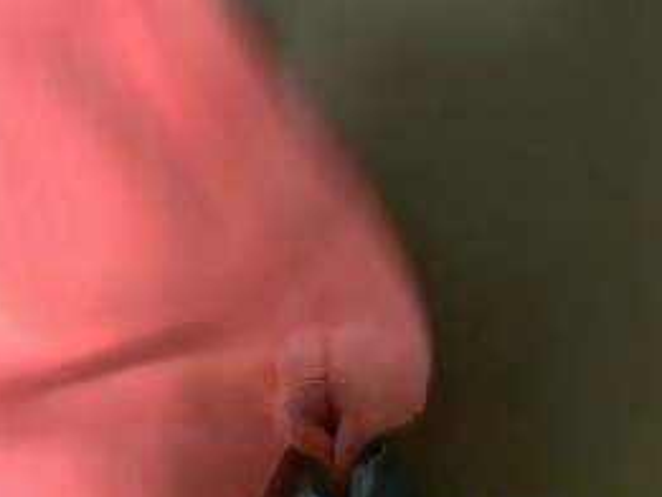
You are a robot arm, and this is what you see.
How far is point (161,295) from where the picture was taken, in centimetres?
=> 13.9cm
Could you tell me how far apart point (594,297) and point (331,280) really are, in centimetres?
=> 4.3cm
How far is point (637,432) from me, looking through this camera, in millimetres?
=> 130mm
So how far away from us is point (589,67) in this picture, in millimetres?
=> 135mm
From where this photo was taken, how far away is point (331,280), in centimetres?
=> 13.7cm
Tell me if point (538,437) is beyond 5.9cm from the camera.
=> yes
